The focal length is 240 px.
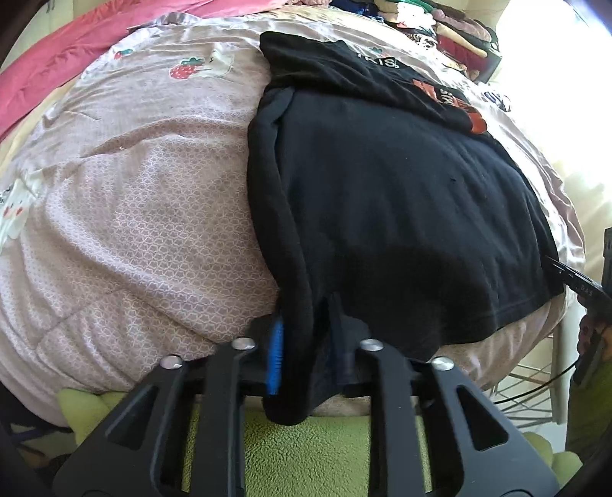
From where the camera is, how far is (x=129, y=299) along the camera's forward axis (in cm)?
9.4

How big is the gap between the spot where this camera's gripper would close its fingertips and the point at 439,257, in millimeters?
92

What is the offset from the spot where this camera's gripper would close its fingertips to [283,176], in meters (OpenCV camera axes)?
(-0.013, -0.074, 0.003)

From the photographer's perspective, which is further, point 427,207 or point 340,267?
point 427,207

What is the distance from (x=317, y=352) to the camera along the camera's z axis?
100mm

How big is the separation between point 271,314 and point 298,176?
0.269 ft

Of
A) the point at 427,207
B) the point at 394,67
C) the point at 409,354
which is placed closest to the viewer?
the point at 409,354

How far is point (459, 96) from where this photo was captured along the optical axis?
1.032ft

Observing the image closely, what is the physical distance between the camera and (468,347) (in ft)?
0.446

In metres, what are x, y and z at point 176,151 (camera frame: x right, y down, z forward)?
(-0.089, -0.064, 0.135)

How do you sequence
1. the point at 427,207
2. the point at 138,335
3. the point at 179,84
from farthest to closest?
the point at 179,84
the point at 427,207
the point at 138,335

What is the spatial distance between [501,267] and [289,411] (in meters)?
0.206

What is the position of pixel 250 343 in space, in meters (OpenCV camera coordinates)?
(-0.020, 0.035, 0.077)

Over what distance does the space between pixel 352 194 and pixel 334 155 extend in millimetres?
34

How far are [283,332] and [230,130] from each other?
0.143 metres

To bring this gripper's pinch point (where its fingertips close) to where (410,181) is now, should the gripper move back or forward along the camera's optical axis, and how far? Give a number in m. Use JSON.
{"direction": "forward", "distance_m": 0.032}

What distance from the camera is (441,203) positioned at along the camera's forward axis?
0.162 metres

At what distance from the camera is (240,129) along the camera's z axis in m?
0.158

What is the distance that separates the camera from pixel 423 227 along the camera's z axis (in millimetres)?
143

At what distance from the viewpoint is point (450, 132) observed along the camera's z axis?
9.54 inches

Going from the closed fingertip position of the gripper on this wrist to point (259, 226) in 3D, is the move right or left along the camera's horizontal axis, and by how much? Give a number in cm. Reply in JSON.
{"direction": "left", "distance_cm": 2.4}

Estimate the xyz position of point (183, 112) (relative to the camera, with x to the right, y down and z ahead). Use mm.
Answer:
(-107, -115, 163)

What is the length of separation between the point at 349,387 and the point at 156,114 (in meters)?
0.244

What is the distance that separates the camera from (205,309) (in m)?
0.102

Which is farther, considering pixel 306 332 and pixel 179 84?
pixel 179 84

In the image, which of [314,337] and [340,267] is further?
[340,267]

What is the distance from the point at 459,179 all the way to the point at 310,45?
25.6 centimetres
